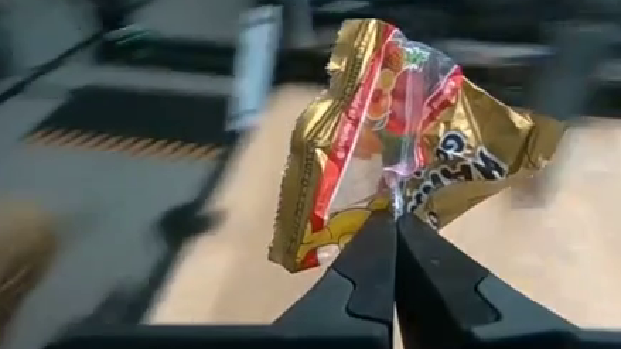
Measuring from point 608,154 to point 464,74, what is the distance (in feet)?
1.294

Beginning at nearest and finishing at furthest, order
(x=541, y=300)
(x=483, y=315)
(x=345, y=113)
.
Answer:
(x=483, y=315) → (x=345, y=113) → (x=541, y=300)

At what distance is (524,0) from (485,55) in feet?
0.095

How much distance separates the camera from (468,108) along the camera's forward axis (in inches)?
4.88

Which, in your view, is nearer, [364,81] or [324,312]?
[324,312]

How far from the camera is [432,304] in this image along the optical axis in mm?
74

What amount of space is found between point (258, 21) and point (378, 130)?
48.6 cm

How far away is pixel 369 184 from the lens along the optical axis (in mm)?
118

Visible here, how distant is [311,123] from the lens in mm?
120

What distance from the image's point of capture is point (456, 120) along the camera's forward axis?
0.405ft

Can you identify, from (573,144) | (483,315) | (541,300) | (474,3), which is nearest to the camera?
(483,315)

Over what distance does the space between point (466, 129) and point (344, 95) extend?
35mm

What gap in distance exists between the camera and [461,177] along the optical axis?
0.400 feet

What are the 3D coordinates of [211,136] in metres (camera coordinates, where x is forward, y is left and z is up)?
(0.670, 0.139, 0.055)

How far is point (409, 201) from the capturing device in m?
0.122

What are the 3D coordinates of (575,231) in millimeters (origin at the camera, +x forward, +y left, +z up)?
(416, -253, -55)

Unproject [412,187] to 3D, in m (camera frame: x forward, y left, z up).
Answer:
(0.122, -0.028, -0.003)

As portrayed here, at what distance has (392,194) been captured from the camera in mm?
119

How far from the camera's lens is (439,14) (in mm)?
213

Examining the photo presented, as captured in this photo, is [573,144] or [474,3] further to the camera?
[573,144]

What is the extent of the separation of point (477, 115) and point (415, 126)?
1.9cm

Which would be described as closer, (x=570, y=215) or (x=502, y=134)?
(x=502, y=134)

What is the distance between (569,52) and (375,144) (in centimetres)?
12.0
